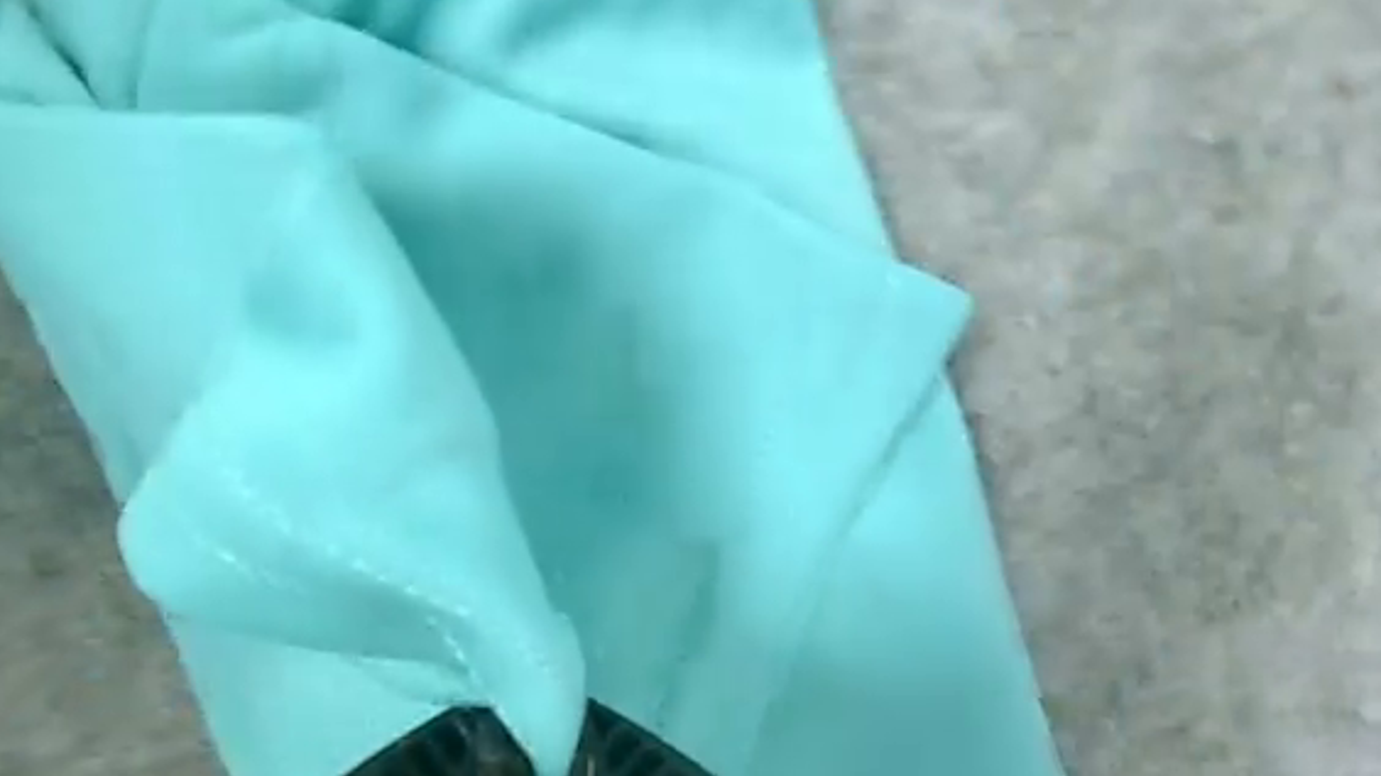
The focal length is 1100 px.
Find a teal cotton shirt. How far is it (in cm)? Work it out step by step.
Location: (490, 339)
Opposite edges: (210, 735), (944, 374)
Size in the image = sqrt((944 - 210)^2 + (735 - 374)^2) = 818 px
Actual size ≈ 11.5 cm
Distance = focal length * actual size / size in the image = 1100 * 11.5 / 818 = 15.5 cm
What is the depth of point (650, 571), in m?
0.156
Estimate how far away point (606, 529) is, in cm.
15.5
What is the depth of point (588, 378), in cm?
14.9
